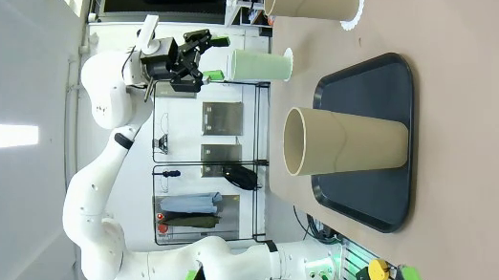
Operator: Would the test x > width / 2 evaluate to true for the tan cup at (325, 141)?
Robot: yes
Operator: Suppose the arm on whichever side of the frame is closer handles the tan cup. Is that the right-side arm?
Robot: yes
